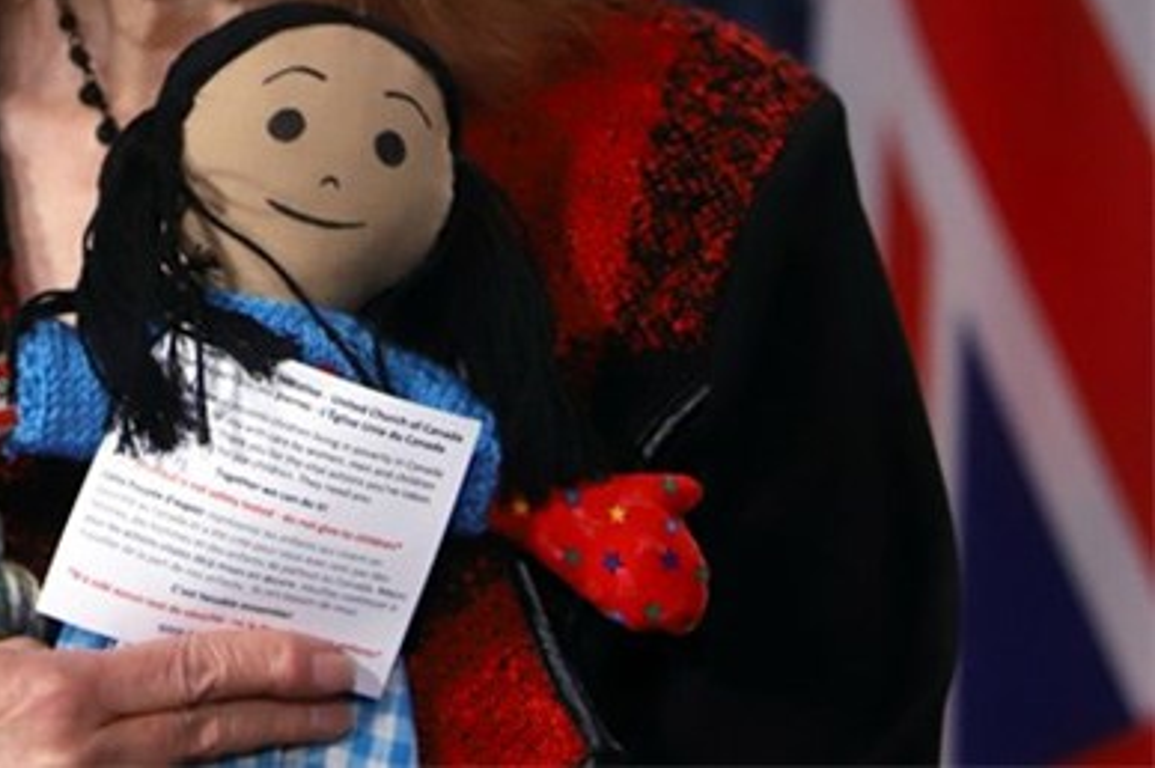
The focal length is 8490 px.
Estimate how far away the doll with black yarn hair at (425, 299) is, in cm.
233.4
